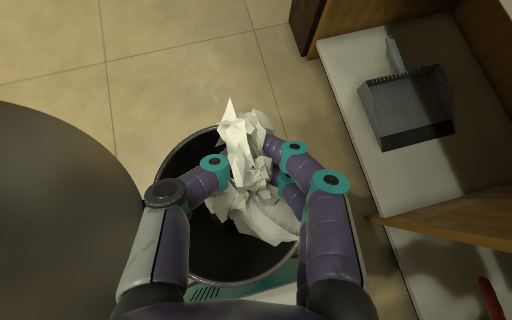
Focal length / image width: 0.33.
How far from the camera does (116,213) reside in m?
0.221

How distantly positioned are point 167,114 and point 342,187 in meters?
0.731

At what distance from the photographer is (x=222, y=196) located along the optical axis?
0.108 metres

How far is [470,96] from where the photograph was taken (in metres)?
0.593

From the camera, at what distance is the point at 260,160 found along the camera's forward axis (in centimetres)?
9.8

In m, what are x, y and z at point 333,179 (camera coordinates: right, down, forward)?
(0.031, 0.008, 0.075)

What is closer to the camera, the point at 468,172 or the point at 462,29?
the point at 468,172

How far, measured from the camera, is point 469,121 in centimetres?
57.6

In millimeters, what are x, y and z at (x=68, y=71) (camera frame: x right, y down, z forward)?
(-726, -343, 715)

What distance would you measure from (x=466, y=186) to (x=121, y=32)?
4.334 feet

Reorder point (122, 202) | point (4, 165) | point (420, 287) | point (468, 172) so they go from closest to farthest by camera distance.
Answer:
point (4, 165)
point (122, 202)
point (420, 287)
point (468, 172)

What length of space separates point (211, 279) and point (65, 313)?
0.510 feet

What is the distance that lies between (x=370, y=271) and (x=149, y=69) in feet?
3.464

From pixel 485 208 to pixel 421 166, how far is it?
0.172 metres

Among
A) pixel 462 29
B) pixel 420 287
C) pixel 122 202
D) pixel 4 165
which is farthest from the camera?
pixel 462 29

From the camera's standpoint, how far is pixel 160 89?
70.2 centimetres

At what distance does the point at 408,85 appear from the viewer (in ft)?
1.954

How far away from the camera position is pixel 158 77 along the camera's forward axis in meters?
0.712

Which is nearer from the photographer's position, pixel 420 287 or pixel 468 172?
pixel 420 287

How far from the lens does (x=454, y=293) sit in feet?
1.577

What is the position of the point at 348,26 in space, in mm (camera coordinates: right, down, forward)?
(305, -441, 609)

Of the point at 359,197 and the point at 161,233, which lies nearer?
the point at 161,233

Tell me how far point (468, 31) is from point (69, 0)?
60.40 inches
